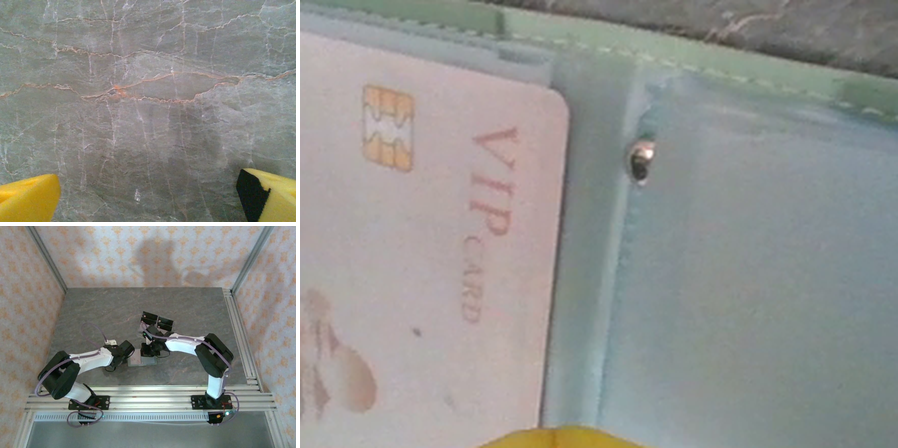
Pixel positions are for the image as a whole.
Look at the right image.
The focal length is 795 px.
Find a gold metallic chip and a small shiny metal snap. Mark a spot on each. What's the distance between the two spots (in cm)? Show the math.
Gold metallic chip: at (386, 118), depth ≈ 12.0 cm
Small shiny metal snap: at (645, 154), depth ≈ 10.2 cm
Offset in the image plane ≈ 3.8 cm
Depth offset = 12.0 − 10.2 = 1.8 cm
Straight-line distance = √(offset in the image plane² + depth offset²) = √(3.8² + 1.8²) = 4.2 cm
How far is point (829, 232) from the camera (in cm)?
9.2
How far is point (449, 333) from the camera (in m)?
0.127
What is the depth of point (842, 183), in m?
0.090
